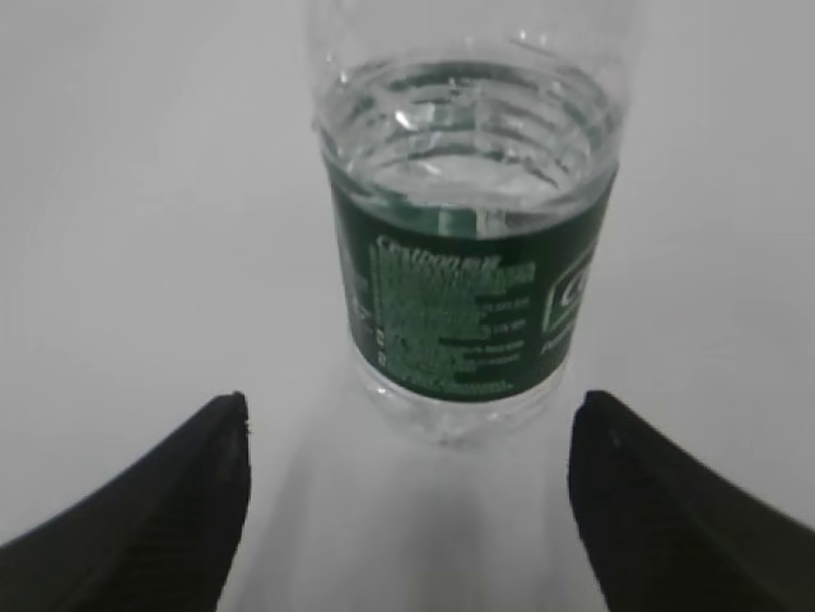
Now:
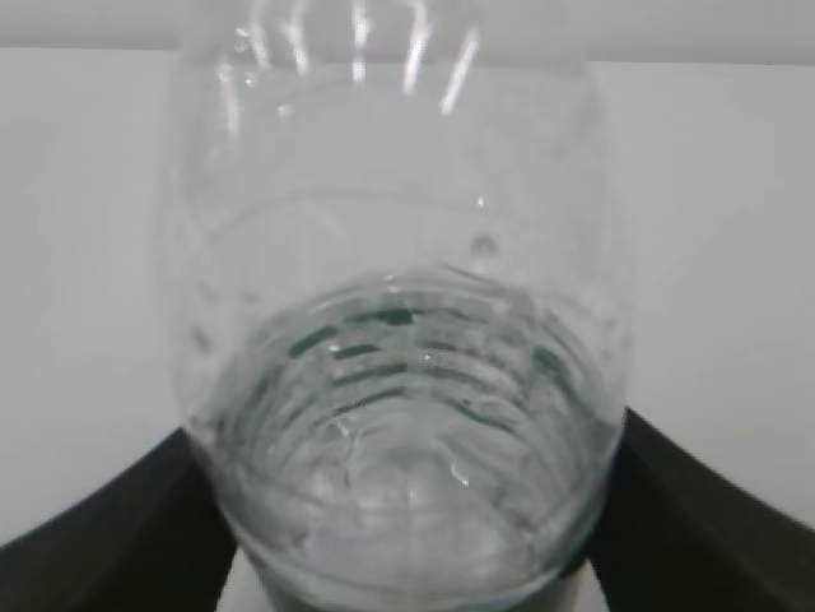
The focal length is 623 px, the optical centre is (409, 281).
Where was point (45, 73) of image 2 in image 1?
out of view
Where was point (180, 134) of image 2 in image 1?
out of view
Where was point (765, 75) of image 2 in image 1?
out of view
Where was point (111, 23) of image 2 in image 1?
out of view
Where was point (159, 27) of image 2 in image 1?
out of view
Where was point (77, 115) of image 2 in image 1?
out of view
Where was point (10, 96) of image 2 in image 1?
out of view
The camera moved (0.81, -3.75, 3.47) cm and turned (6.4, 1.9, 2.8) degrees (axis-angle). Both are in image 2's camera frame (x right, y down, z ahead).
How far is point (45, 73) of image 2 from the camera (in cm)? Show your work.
Match in image 1: out of view, so can't triangulate
Estimated depth ≈ 40.2 cm
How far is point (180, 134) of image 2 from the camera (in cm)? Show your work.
Match in image 1: out of view, so can't triangulate
Estimated depth ≈ 34.3 cm
